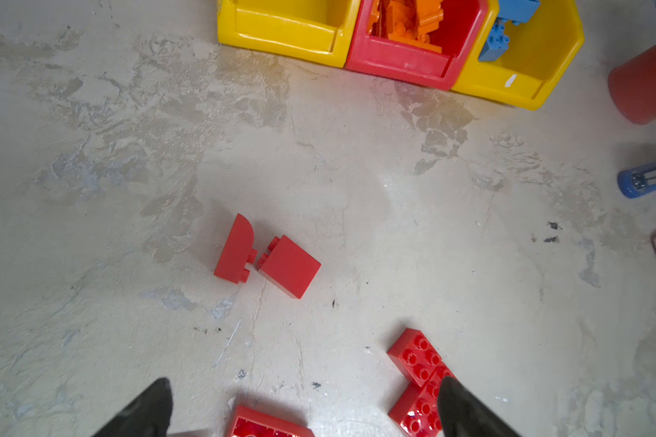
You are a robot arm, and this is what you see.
Give the horizontal offset in the image from the fingertips to the red lego at pixel column 239, row 253. left by 0.046 m
From the tips of the fingers, how far forward along the approach axis is the yellow bin at pixel column 304, row 29? 0.233 m
How far does the hand have to reach forward to get level with the red lego at pixel column 239, row 253? 0.117 m
For the yellow bin at pixel column 304, row 29, what's the left/right correction for the gripper? right by 0.005 m
In the gripper's frame of reference, is the yellow bin at pixel column 304, row 29 up or down from the jaws' axis, and how much? up by 0.132 m
